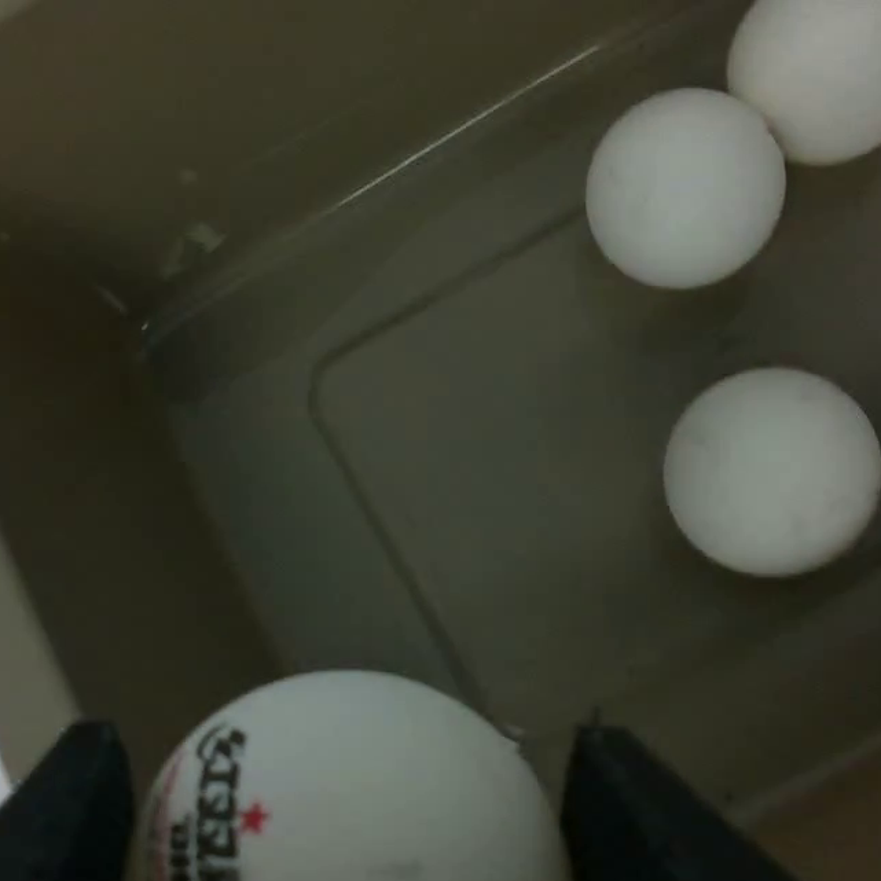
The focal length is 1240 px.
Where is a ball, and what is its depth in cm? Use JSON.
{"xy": [351, 856], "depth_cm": 9.0}
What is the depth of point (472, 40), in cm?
29.4
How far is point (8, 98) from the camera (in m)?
0.23
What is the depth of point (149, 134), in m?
0.27
